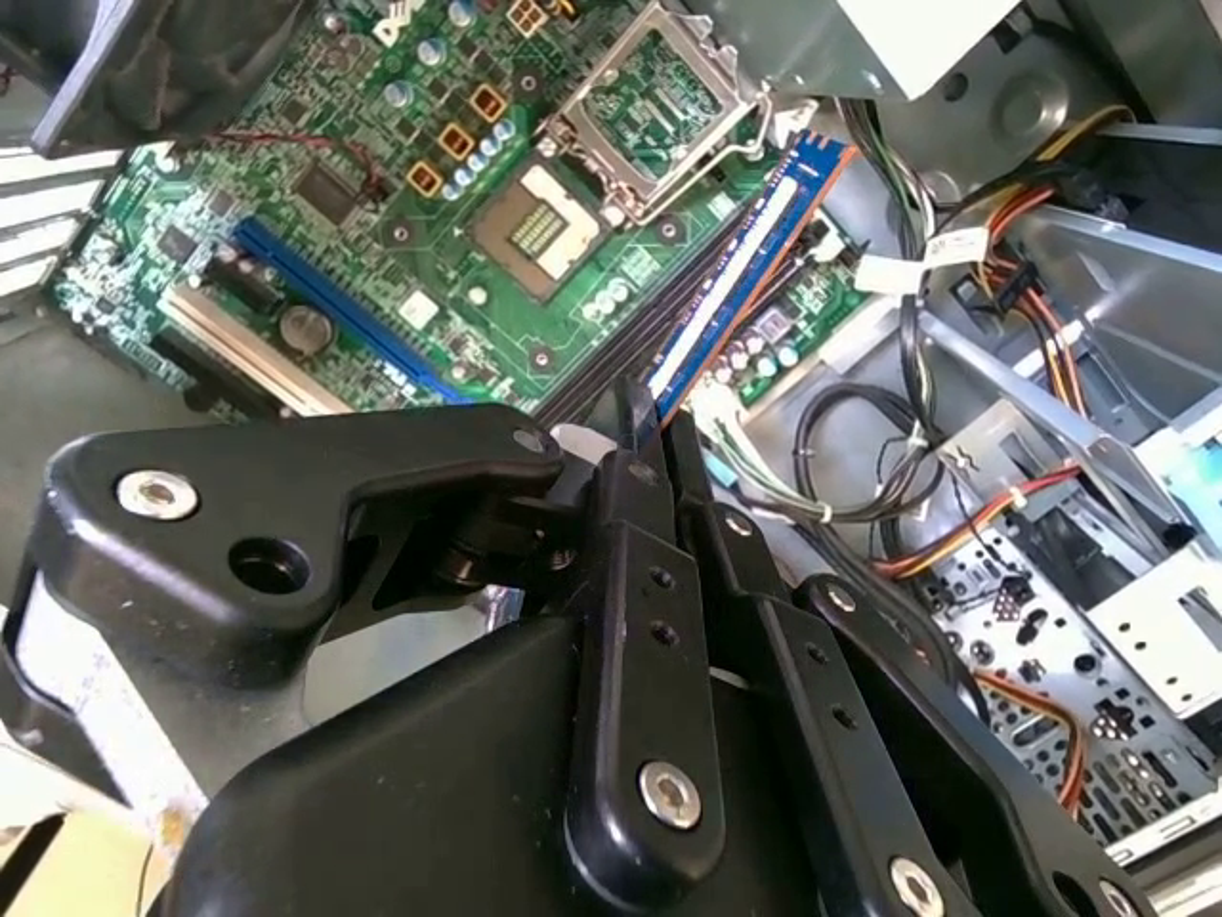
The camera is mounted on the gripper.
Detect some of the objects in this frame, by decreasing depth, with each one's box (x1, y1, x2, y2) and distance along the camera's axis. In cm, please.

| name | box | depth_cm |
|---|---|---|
| black cable bundle | [794, 384, 989, 722] | 31.1 |
| green computer motherboard | [50, 0, 861, 411] | 28.2 |
| black cable bundle | [840, 99, 936, 430] | 28.1 |
| perforated metal drive bay | [926, 529, 1220, 864] | 26.5 |
| black cooling fan | [0, 0, 313, 157] | 15.4 |

